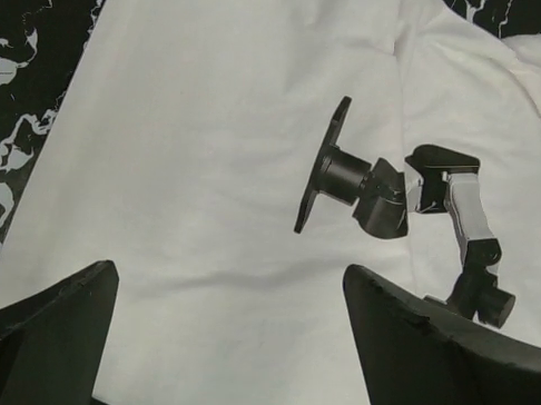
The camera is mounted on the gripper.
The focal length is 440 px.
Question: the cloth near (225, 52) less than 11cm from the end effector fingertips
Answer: Nope.

